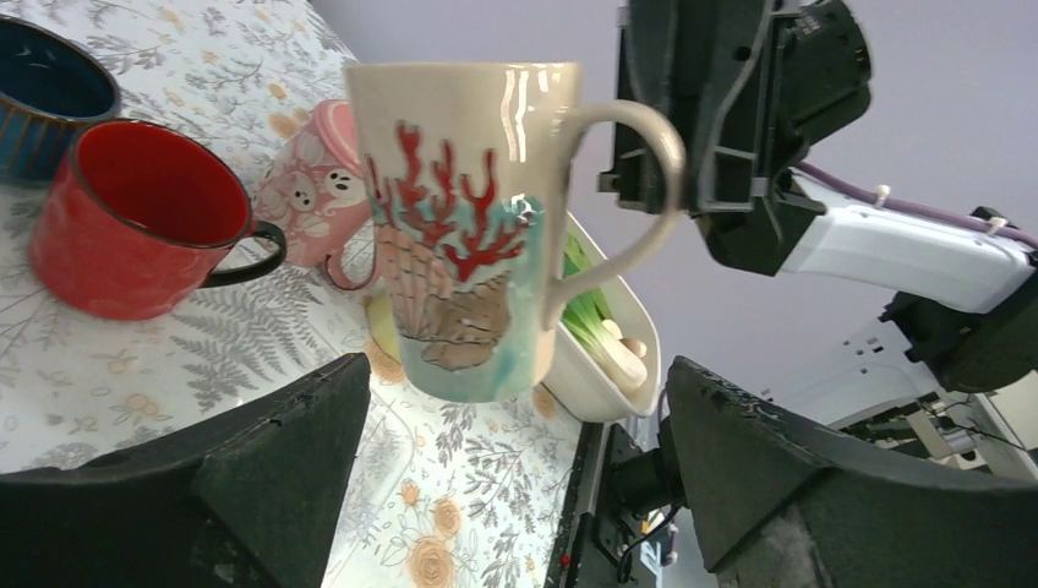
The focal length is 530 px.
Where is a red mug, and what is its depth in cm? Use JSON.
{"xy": [120, 245], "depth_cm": 26.1}
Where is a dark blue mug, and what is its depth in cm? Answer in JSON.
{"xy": [59, 88], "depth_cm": 31.9}
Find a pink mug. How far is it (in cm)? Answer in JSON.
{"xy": [311, 201], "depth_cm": 39.8}
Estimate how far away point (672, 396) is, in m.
0.14
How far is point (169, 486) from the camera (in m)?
0.07
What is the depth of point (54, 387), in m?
0.27
